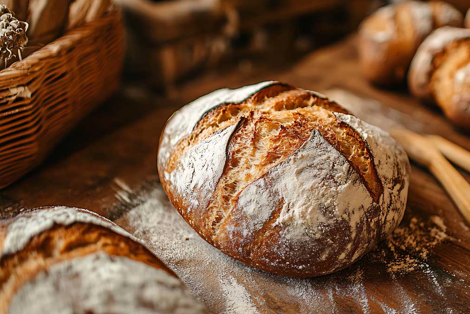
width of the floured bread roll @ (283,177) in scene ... 193 mm
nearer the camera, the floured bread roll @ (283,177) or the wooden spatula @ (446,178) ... The floured bread roll
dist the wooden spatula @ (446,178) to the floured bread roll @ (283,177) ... 174 mm
